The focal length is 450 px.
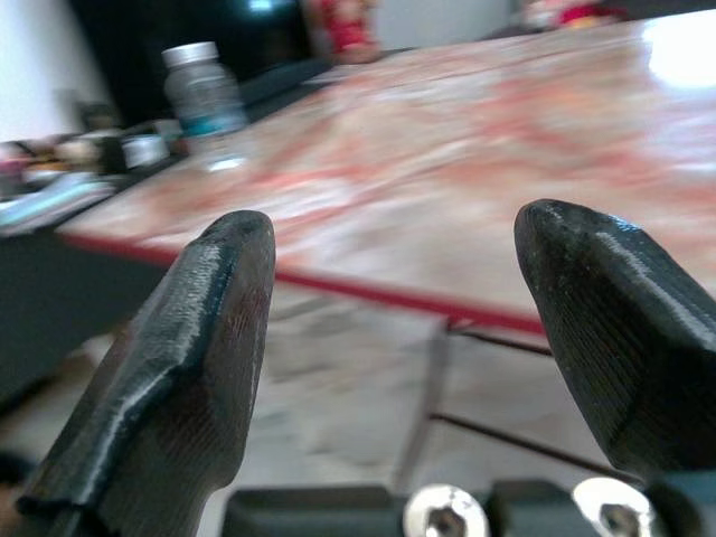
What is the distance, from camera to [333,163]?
492 millimetres

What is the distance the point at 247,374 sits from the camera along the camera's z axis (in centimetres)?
7.2

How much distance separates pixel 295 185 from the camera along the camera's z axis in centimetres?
45.8

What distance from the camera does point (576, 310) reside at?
0.241ft

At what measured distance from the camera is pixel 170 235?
41.2 centimetres

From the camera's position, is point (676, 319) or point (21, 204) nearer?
point (676, 319)

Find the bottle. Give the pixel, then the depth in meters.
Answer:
(203, 94), 0.496 meters

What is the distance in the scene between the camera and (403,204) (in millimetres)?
380

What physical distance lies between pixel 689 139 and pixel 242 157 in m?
0.450

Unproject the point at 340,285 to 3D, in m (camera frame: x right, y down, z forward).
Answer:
(-0.012, 0.019, 0.307)

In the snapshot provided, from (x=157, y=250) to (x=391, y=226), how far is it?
209 millimetres

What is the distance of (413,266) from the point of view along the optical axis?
300 millimetres

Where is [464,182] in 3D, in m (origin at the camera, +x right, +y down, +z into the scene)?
(0.094, -0.065, 0.395)

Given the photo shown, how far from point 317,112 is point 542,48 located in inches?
17.79

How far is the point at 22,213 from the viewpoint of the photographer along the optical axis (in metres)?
0.919

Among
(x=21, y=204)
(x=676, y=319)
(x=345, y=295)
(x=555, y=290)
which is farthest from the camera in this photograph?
(x=21, y=204)

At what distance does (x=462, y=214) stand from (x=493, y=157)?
0.115 m

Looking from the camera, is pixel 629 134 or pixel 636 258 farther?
pixel 629 134
